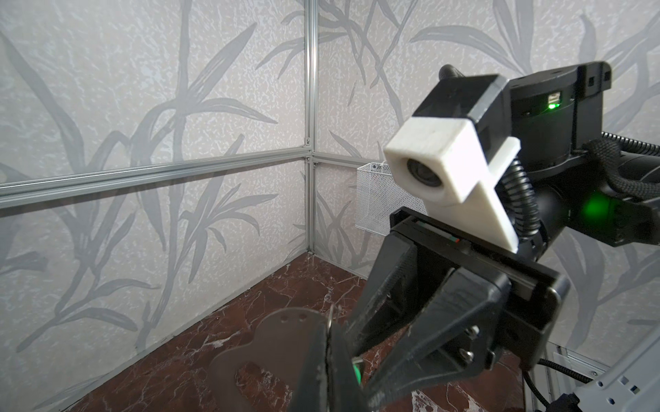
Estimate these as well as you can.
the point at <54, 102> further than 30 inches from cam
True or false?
False.
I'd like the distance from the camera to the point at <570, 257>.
It's about 0.531 meters away.
